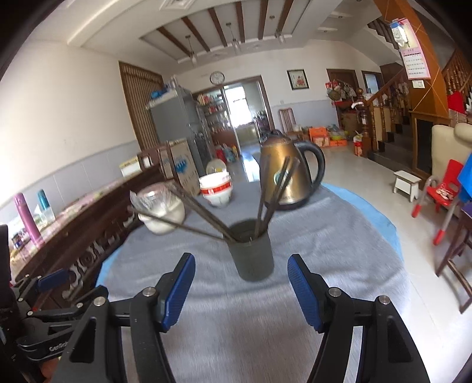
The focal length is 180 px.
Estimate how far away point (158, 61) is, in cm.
253.5
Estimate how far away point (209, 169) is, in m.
2.69
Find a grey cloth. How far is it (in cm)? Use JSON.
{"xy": [236, 330], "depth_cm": 24.9}
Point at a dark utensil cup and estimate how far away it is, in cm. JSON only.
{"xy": [253, 258], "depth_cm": 30.7}
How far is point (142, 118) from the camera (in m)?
2.43
